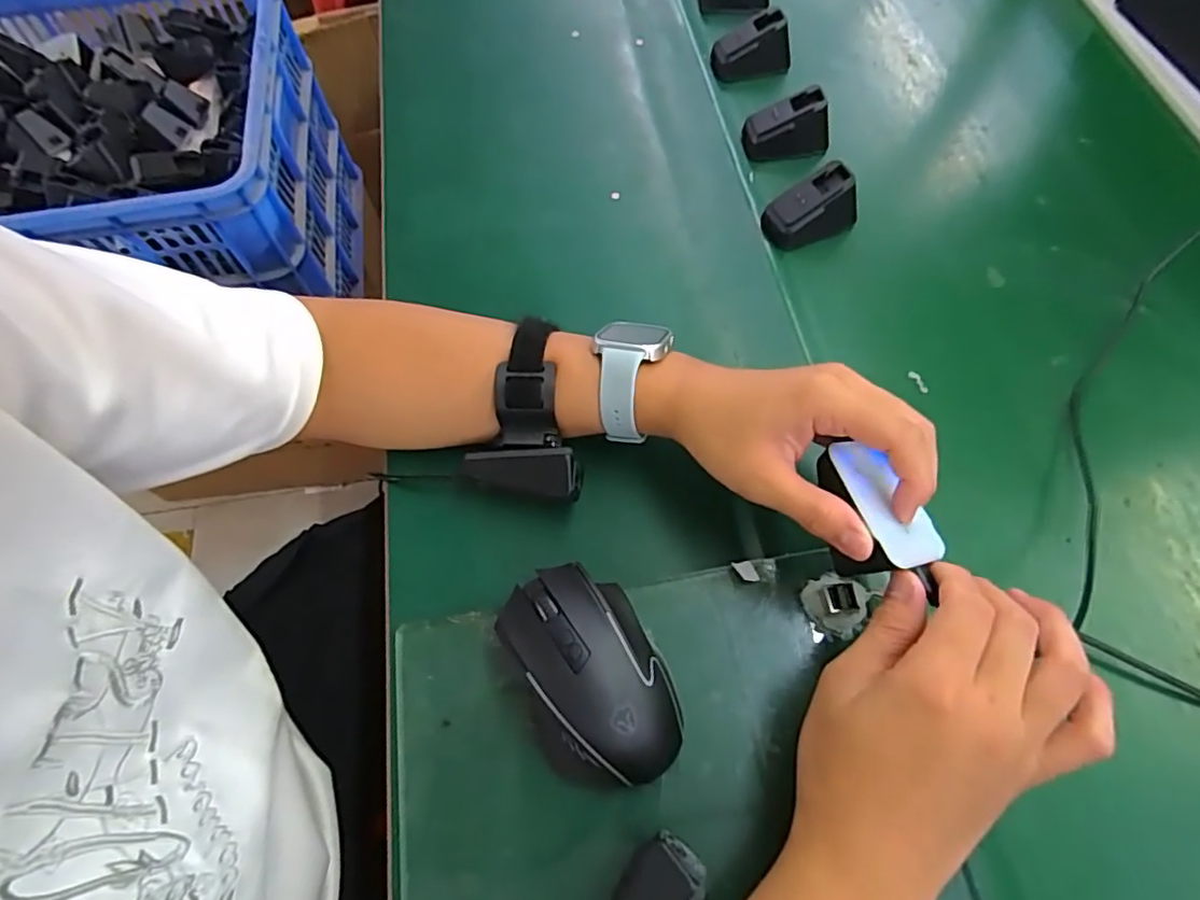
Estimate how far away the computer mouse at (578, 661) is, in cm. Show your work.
Opposite edges: (536, 572), (664, 773)
Actual size ≈ 12.6 cm
Size in the image = √((664 - 536)² + (773 - 572)²) = 238 px
Focal length ≈ 620 px
Distance from the camera = focal length × actual size / size in the image = 620 × 12.6 / 238 = 32.8 cm
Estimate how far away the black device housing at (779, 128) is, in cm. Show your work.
Opposite edges: (742, 126), (828, 126)
Actual size ≈ 7.2 cm
Size in the image = 828 - 742 = 86 px
Distance from the camera = focal length × actual size / size in the image = 620 × 7.2 / 86 = 51.9 cm
